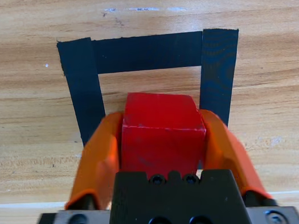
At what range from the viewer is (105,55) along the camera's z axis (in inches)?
5.10

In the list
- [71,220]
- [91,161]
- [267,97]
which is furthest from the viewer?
[267,97]

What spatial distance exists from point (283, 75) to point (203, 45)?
0.054 m

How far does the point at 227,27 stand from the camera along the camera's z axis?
0.123m

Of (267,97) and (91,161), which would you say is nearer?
(91,161)

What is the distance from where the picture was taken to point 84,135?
15.6cm

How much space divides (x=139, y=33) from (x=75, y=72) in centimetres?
4.5

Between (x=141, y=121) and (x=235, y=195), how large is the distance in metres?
0.054

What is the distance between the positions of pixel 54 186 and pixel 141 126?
11.6cm

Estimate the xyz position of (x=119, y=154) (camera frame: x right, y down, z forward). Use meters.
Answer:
(-0.015, 0.021, 0.113)

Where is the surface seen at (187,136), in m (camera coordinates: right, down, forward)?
(0.018, 0.012, 0.108)

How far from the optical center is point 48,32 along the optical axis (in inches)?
4.85

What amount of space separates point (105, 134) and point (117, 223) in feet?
0.179

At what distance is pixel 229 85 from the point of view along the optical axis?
0.139 metres

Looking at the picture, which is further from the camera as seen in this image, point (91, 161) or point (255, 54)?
point (255, 54)

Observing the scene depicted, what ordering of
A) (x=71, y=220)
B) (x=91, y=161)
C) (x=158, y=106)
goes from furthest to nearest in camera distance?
(x=158, y=106), (x=91, y=161), (x=71, y=220)

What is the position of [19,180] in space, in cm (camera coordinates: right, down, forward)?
(-10.3, 5.5, 17.6)

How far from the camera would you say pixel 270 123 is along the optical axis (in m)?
0.152

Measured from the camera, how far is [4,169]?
170 millimetres

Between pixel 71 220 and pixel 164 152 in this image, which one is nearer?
pixel 71 220

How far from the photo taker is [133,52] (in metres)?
0.129

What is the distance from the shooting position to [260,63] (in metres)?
0.132

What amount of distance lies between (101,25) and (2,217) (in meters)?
0.193
